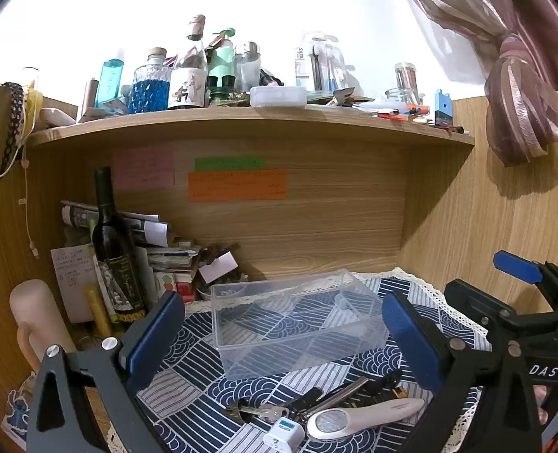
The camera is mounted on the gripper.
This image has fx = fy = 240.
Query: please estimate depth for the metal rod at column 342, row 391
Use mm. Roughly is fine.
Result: The metal rod at column 342, row 391 sits 242 millimetres from the camera.
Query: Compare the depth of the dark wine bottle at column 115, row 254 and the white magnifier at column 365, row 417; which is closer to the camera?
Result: Between the dark wine bottle at column 115, row 254 and the white magnifier at column 365, row 417, the lens is nearest to the white magnifier.
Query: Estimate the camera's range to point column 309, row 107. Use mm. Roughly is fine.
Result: Along the camera's viewing axis, point column 309, row 107 is 264 millimetres out.
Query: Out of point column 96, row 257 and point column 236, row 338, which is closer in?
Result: Between point column 96, row 257 and point column 236, row 338, the one closer to the camera is point column 96, row 257.
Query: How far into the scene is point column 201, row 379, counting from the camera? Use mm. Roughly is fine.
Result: From the viewpoint of this photo, point column 201, row 379 is 269 millimetres away.
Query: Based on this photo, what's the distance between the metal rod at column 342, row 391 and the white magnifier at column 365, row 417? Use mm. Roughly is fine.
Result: The 3D distance between the metal rod at column 342, row 391 and the white magnifier at column 365, row 417 comes to 60 millimetres.
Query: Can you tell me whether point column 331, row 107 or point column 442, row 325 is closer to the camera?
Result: Between point column 331, row 107 and point column 442, row 325, the one closer to the camera is point column 331, row 107.
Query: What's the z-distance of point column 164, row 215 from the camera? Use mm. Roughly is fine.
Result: From where the picture was taken, point column 164, row 215 is about 469 millimetres away.
